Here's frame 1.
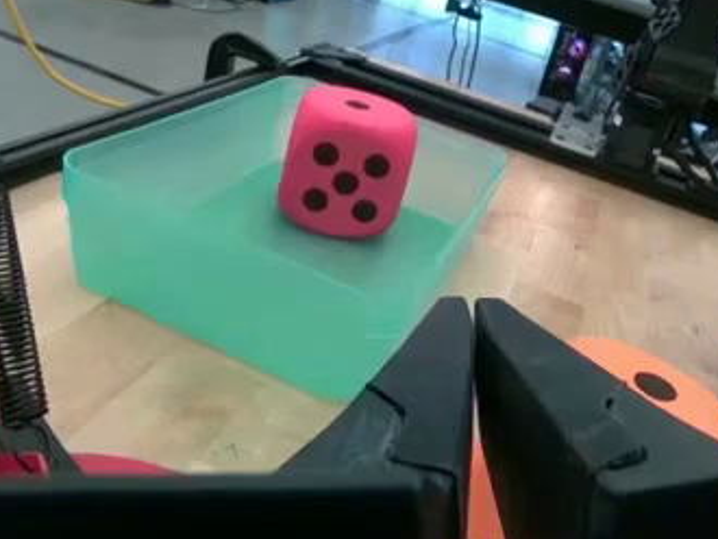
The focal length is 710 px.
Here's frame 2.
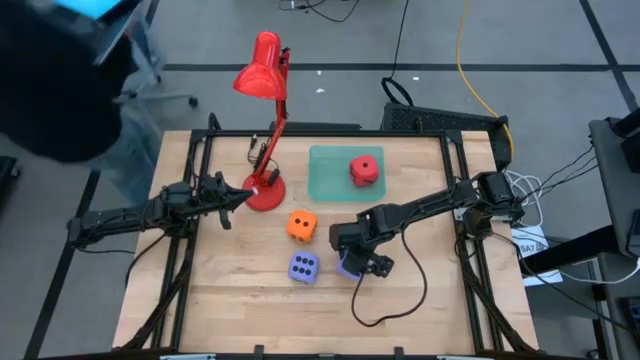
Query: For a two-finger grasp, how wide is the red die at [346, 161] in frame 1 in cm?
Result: 8.1cm
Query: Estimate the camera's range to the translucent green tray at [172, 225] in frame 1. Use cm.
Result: 32.0cm
